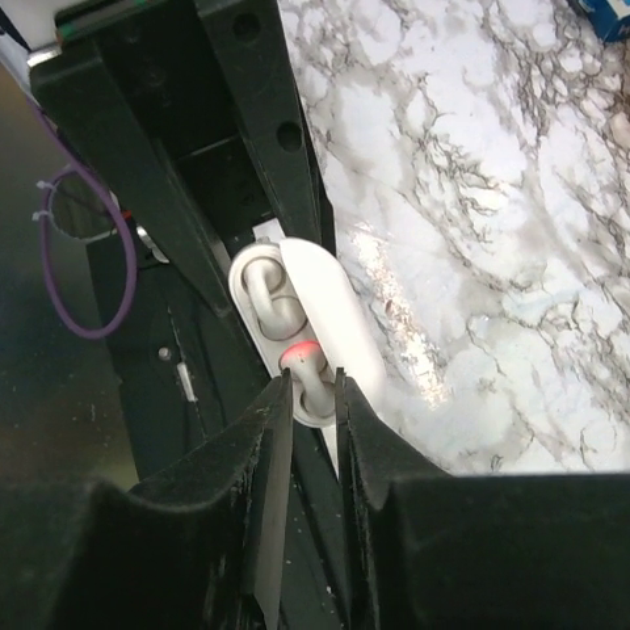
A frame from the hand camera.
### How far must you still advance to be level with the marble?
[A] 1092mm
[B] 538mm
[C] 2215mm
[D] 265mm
[D] 265mm

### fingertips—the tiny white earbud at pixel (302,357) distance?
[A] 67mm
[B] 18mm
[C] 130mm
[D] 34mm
[B] 18mm

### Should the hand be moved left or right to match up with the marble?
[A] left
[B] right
[B] right

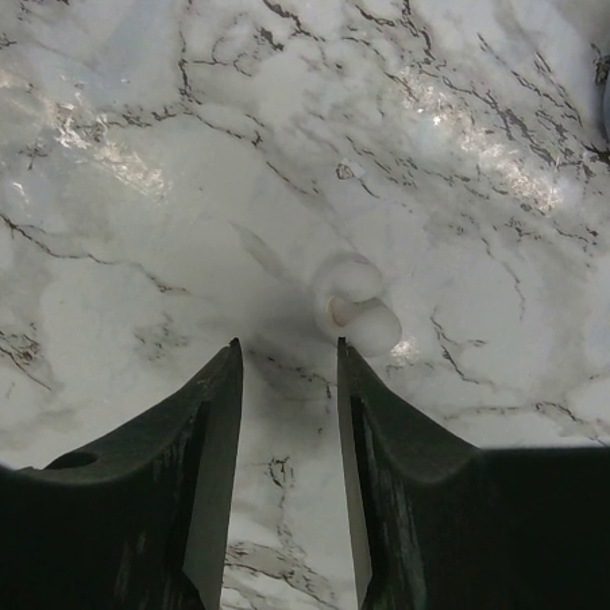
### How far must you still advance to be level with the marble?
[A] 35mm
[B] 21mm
[A] 35mm

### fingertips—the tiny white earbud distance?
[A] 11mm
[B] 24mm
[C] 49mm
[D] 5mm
[B] 24mm

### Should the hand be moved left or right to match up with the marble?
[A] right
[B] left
[B] left

